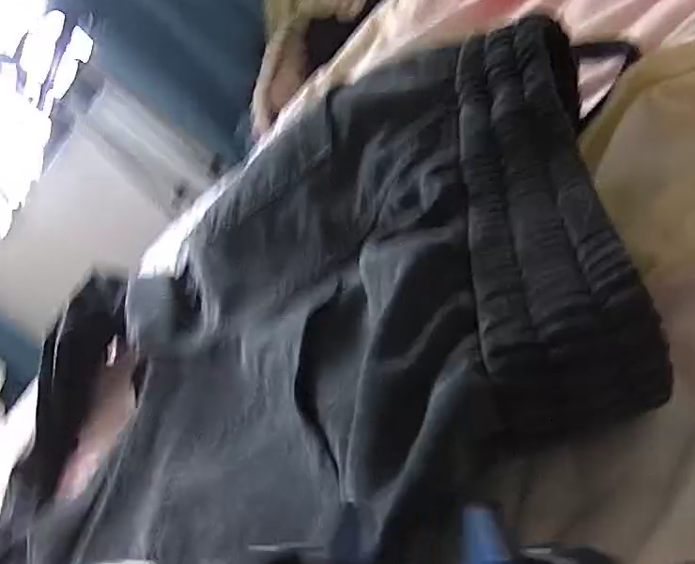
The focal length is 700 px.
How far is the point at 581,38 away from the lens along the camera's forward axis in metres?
0.396

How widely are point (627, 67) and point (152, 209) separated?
1.814 m

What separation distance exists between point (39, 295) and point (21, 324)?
0.484ft

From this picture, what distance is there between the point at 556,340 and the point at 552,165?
86 mm

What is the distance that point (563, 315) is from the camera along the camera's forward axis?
7.64 inches

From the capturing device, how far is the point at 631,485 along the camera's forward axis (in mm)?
193

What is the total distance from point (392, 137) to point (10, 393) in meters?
2.112

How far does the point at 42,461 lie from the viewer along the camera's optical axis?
2.140ft

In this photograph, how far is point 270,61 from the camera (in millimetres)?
1449

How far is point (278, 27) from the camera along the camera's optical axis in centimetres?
151.8

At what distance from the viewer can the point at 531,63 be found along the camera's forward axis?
0.925 ft

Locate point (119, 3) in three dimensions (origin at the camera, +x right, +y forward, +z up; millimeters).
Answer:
(-583, 1619, 712)

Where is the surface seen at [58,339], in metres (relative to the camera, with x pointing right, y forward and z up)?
(-0.297, 0.677, -0.053)

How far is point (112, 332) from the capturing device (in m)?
0.687

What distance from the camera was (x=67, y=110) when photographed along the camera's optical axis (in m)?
1.494

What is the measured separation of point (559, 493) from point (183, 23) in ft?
5.563

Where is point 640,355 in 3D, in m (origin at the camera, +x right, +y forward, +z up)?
(0.082, 0.185, -0.020)
